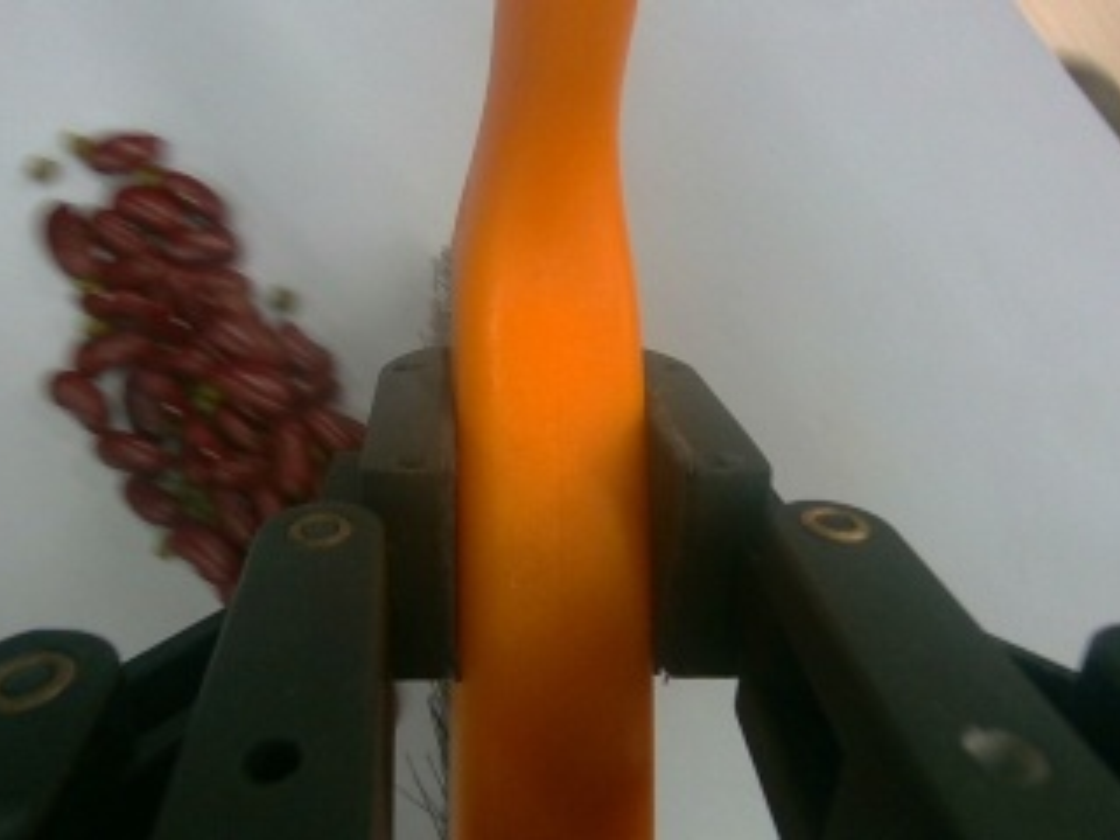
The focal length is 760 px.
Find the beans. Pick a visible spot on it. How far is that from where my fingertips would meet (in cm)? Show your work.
Where the fingertips would meet: pixel (534, 464), depth ~ 11.2 cm
Beans: pixel (194, 428), depth ~ 15.5 cm
Ahead = object depth - fingertip depth = 15.5 - 11.2 = 4.3 cm
Right of the fingertips ~ -6.6 cm
Down from the fingertips ~ -0.5 cm
Straight-line distance = sqrt(ahead**2 + right**2 + down**2) = sqrt(4.3**2 + (-6.6)**2 + (-0.5)**2) = 7.9 cm
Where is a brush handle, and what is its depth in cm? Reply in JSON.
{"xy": [551, 526], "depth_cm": 7.7}
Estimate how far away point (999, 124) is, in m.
0.215
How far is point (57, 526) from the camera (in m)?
0.152
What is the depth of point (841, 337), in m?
0.197
